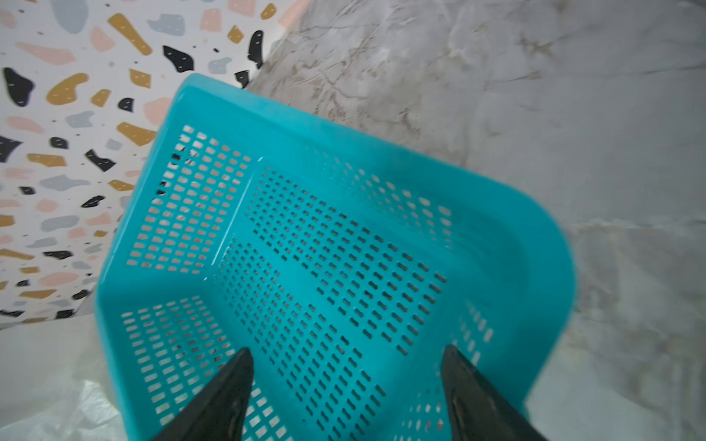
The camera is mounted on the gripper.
<question>Is the teal basket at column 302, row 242 leftwards compared to the claw? Yes or no?</question>
<answer>Yes.</answer>
<question>Camera distance of the teal basket?</question>
<answer>Roughly 27.4 cm.</answer>
